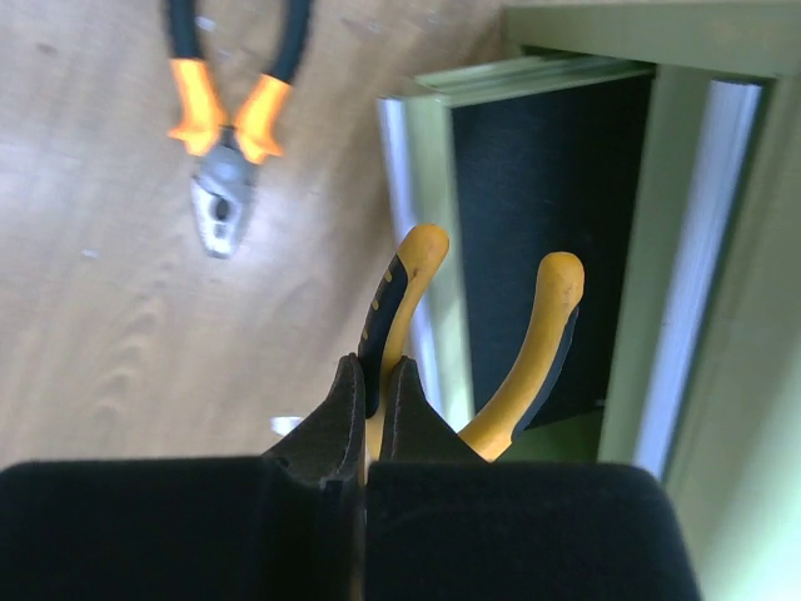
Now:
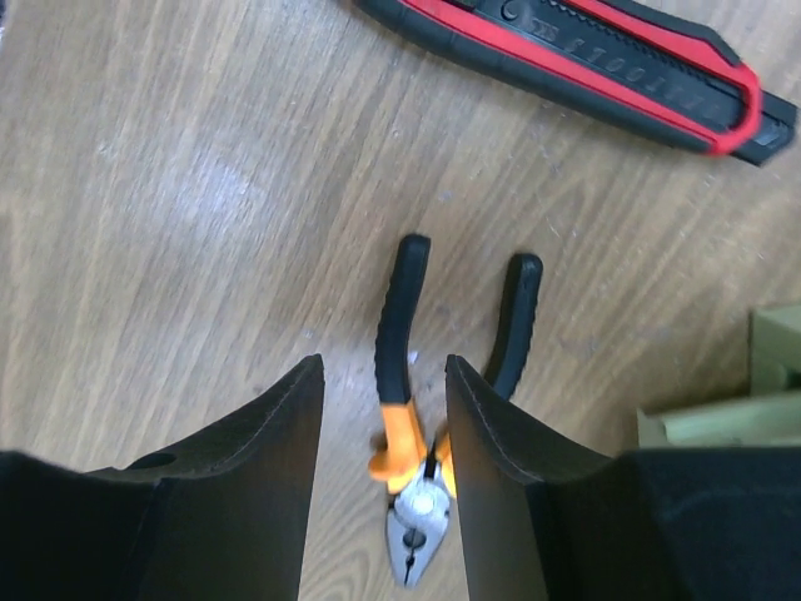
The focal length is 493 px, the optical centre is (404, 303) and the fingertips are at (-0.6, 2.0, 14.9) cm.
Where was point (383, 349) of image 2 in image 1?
[175, 7]
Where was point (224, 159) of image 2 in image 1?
out of view
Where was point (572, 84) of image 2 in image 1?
out of view
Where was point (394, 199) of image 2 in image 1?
out of view
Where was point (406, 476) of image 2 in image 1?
[205, 135]
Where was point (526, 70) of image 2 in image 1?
out of view
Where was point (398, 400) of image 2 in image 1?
[191, 56]
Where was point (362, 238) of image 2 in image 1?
out of view
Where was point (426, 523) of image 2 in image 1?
[231, 191]
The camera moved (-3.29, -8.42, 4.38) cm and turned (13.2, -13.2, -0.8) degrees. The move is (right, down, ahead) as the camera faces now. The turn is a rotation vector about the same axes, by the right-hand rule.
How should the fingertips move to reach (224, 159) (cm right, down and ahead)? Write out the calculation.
In image 1: out of view, so can't triangulate
Depth by eye ≈ 16.2 cm
Right of the camera = (x - centre x) × depth / focal length = (224 - 404) × 16.2 / 493 = -5.9 cm
Down from the camera = (y - centre y) × depth / focal length = (159 - 303) × 16.2 / 493 = -4.7 cm
From the fingertips = (right, down, depth) - fingertips = (-5.9, -4.7, 16.2) - (-0.6, 2.0, 14.9) = (-5.3, -6.7, 1.3) cm
If I closed now, would that point be between the fingertips? no
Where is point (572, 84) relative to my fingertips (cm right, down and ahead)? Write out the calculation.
In image 1: out of view, so can't triangulate
Depth by eye ≈ 14.4 cm
Right of the camera = (x - centre x) × depth / focal length = (572 - 404) × 14.4 / 493 = 4.9 cm
Down from the camera = (y - centre y) × depth / focal length = (84 - 303) × 14.4 / 493 = -6.4 cm
From the fingertips = (right, down, depth) - fingertips = (4.9, -6.4, 14.4) - (-0.6, 2.0, 14.9) = (5.5, -8.4, -0.5) cm
If I closed now, would that point be between the fingertips? no
